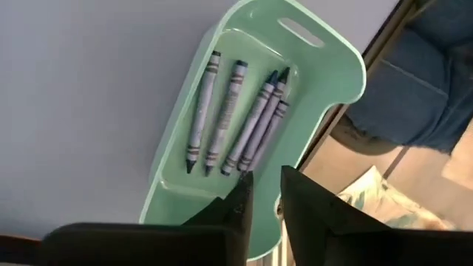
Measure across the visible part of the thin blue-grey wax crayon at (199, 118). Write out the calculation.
Physical size ≈ 9.1 cm
Opposite edges: (187, 172), (215, 51)
Size in pixels = √((215 − 187)² + (172 − 51)²) = 124 px
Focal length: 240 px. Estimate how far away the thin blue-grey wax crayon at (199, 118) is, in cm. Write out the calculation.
Distance = focal length × physical size / size in pixels = 240 × 9.1 / 124 = 17.6 cm
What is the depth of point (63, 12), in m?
0.128
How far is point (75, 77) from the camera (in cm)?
14.1
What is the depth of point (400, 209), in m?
1.644
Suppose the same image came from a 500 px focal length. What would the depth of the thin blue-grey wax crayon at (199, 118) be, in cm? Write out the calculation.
Distance = focal length × physical size / size in pixels = 500 × 9.1 / 124 = 36.7 cm
